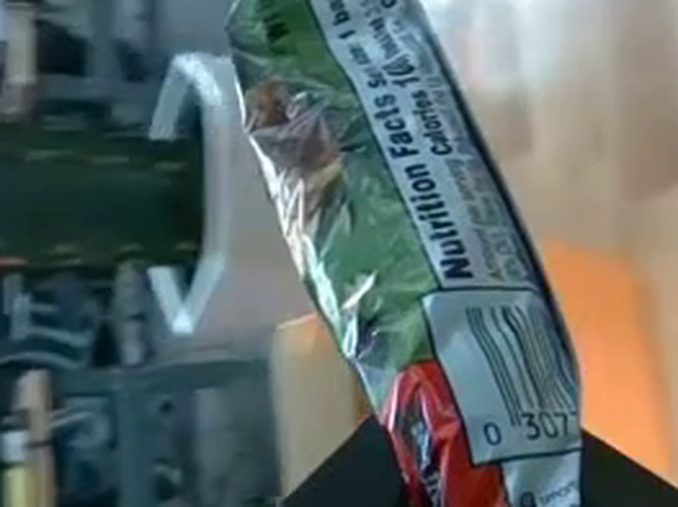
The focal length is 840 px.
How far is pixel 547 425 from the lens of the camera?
8.3 cm

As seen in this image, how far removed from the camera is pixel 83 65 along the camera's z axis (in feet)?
11.782

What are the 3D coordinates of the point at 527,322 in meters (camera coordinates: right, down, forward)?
(0.021, 0.008, 0.089)

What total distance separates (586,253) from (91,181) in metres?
0.222

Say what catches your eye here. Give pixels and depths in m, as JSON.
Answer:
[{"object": "bar", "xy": [359, 145], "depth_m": 0.103}]

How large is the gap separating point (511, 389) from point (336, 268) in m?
0.026

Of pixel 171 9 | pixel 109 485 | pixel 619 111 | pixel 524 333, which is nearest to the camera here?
pixel 524 333

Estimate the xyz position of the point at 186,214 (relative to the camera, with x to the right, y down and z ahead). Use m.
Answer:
(-0.072, -0.018, 0.412)

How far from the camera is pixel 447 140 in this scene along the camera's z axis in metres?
0.102

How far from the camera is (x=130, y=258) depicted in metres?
0.416

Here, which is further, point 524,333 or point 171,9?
point 171,9

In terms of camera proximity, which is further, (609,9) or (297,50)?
(609,9)

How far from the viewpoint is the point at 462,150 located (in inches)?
3.98

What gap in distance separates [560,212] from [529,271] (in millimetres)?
305

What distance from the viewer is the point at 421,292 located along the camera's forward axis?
0.300 ft

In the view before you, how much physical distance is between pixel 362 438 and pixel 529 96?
1.135ft

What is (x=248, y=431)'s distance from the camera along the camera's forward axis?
10.940 ft

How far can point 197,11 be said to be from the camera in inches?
149.74
